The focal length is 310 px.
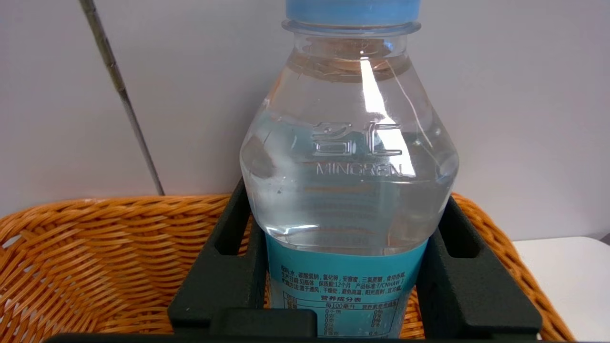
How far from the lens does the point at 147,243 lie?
0.641ft

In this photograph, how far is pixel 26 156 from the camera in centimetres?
16.1

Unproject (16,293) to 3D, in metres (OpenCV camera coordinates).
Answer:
(-0.157, 0.065, 0.166)

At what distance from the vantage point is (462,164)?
0.697ft

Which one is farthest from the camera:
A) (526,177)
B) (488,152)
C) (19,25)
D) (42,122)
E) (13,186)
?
(526,177)

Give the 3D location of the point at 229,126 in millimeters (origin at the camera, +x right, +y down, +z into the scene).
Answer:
(-41, -25, 163)

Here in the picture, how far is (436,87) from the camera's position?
0.168 metres

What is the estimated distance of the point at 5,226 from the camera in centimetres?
16.6

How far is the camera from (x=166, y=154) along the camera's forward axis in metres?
0.171

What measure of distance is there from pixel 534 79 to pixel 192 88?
18.7 cm

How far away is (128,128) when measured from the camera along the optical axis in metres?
0.158

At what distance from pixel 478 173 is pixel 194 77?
198 mm

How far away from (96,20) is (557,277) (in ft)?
1.244

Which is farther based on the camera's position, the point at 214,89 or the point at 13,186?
the point at 13,186

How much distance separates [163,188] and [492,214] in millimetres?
257

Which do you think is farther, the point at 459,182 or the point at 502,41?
the point at 459,182

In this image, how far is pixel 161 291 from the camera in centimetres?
21.6

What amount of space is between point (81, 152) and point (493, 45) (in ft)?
0.730

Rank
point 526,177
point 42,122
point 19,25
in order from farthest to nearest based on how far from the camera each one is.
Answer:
point 526,177 > point 42,122 > point 19,25

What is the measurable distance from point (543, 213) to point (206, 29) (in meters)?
0.306

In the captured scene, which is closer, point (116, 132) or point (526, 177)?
point (116, 132)

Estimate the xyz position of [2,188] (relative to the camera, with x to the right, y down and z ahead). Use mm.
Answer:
(-172, 8, 173)

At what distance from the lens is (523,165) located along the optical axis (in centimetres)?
22.3
